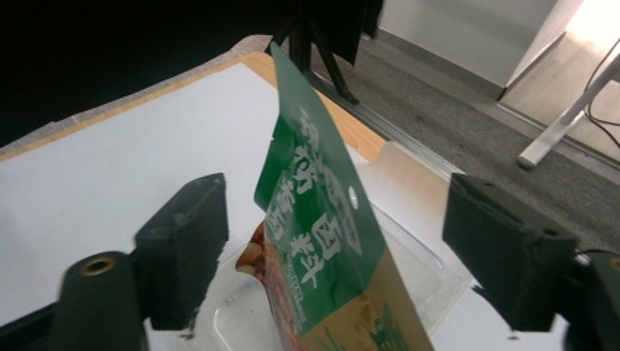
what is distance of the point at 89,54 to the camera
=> 1.05 m
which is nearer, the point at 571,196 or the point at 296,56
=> the point at 571,196
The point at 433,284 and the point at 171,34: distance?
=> 1.26 m
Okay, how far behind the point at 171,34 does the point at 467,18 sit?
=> 0.26 m
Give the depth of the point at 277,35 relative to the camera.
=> 1.45 m
